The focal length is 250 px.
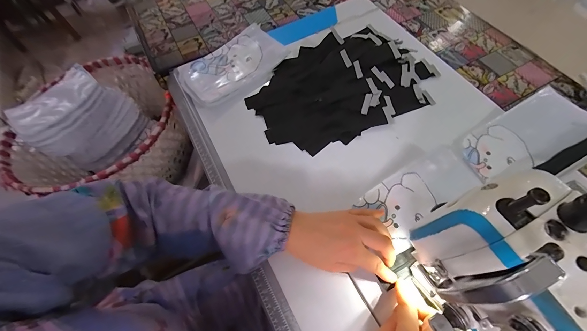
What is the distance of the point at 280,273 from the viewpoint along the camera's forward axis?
0.356 meters

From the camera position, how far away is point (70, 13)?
5.364ft

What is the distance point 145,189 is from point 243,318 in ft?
0.953

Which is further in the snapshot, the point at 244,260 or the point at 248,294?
the point at 248,294

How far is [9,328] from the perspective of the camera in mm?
193

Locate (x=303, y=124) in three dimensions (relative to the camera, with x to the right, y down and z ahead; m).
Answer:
(0.018, -0.075, 0.462)

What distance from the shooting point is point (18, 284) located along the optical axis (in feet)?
0.693

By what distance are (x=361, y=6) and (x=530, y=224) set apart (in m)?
0.630

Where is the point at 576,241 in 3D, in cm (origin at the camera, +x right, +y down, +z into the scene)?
(16.6, 4.4, 14.9)

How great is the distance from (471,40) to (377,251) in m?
0.537

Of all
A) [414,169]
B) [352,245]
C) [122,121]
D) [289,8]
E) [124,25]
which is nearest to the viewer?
[352,245]

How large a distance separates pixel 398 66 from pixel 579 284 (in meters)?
0.431

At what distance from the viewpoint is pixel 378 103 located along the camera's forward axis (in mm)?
458

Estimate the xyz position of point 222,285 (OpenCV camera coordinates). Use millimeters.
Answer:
(-134, 225, 476)

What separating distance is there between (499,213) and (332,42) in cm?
45.5

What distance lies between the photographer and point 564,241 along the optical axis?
0.490ft

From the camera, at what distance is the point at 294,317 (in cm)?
33.5

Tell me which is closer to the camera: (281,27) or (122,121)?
(281,27)

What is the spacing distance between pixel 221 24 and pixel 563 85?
2.418 feet

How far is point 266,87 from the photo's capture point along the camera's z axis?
0.512 m

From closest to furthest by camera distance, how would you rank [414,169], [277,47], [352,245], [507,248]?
[507,248]
[352,245]
[414,169]
[277,47]

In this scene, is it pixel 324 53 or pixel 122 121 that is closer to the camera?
pixel 324 53

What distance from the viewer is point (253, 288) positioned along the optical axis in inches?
18.69
